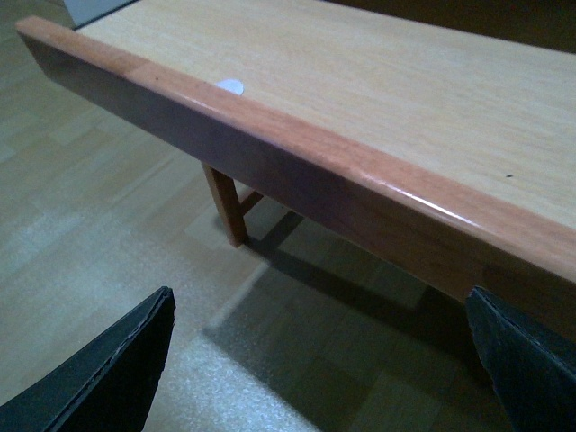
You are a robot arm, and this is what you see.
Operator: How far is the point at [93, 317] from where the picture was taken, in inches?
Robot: 34.3 inches
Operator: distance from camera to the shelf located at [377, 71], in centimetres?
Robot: 22.5 centimetres
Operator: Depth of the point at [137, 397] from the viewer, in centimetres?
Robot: 8.0 centimetres
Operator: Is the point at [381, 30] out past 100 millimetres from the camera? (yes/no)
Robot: Yes
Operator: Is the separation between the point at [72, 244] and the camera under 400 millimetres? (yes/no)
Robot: No
